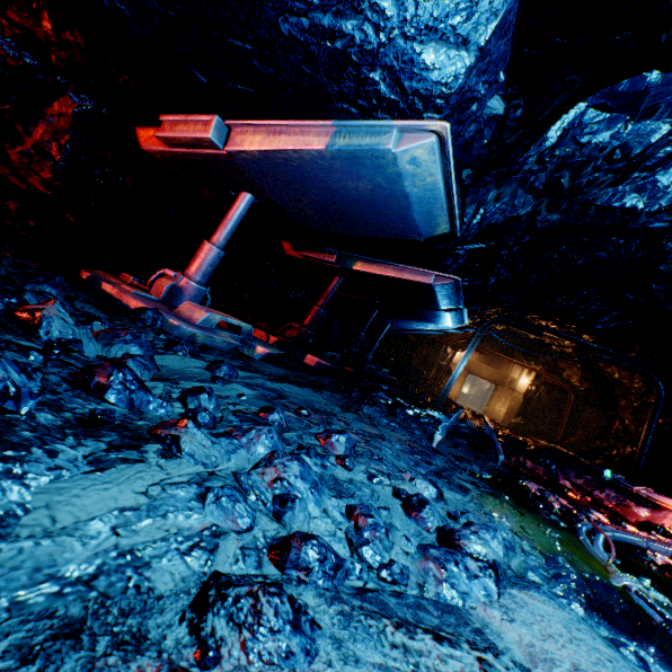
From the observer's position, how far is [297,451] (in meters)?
1.78

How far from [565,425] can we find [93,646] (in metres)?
23.5

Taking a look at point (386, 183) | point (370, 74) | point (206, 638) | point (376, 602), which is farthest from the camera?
point (386, 183)

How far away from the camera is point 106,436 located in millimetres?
1145

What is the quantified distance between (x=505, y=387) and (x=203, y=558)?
24148mm

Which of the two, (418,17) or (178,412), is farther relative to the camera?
(418,17)

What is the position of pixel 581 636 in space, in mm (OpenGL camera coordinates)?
(889, -1088, -1295)

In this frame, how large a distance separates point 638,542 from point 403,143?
430cm

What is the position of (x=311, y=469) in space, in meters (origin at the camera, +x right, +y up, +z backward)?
(-0.11, -0.60, -1.62)

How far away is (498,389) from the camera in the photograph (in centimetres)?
2260

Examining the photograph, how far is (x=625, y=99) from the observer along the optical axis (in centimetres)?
346

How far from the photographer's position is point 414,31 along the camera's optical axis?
6.99 feet

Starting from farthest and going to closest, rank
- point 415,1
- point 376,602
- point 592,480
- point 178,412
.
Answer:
point 592,480 → point 415,1 → point 178,412 → point 376,602

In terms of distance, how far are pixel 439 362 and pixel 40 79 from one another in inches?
852

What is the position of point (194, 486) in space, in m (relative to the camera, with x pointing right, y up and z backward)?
(-0.45, -0.48, -1.16)

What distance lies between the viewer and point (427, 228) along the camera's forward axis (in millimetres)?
3852

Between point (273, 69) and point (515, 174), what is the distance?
9.80 feet

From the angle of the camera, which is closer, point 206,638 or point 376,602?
point 206,638

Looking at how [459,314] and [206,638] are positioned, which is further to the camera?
[459,314]

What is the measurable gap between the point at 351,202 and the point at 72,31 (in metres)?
3.51

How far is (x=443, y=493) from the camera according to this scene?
248 cm

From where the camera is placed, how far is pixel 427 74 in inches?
91.8

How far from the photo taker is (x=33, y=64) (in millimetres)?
3780
